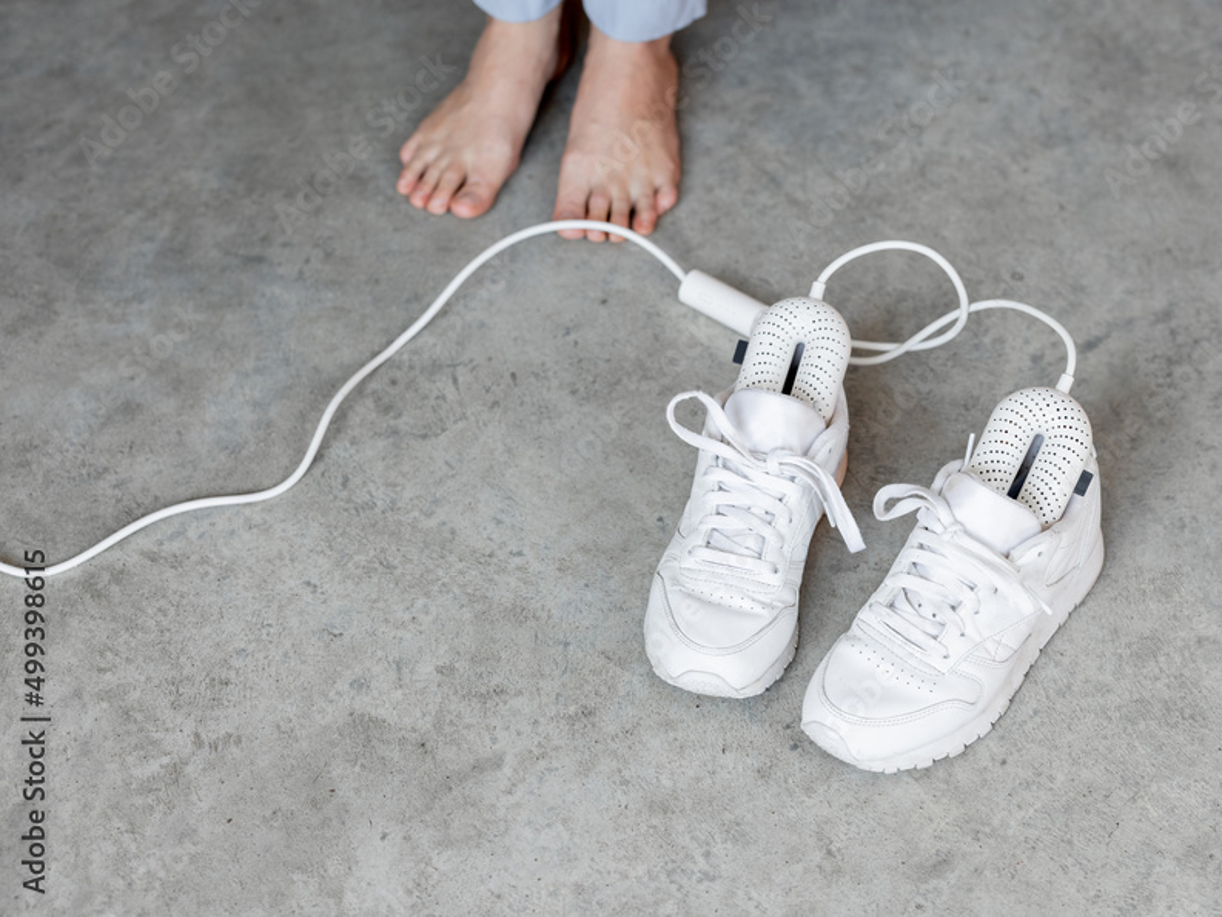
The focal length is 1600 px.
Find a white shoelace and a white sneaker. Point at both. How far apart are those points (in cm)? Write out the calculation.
White shoelace: pixel (752, 500), depth ≈ 105.4 cm
White sneaker: pixel (754, 507), depth ≈ 105.6 cm
Difference in the image plane ≈ 0.5 cm
Depth difference = 105.6 - 105.4 = 0.2 cm
Total distance = sqrt(difference in the image plane^2 + depth difference^2) = sqrt(0.5^2 + 0.2^2) = 0.5 cm
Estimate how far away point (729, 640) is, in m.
1.03
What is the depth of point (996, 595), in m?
1.02
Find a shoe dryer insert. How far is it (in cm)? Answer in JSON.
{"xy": [1034, 450], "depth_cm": 106.9}
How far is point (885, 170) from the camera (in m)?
1.39
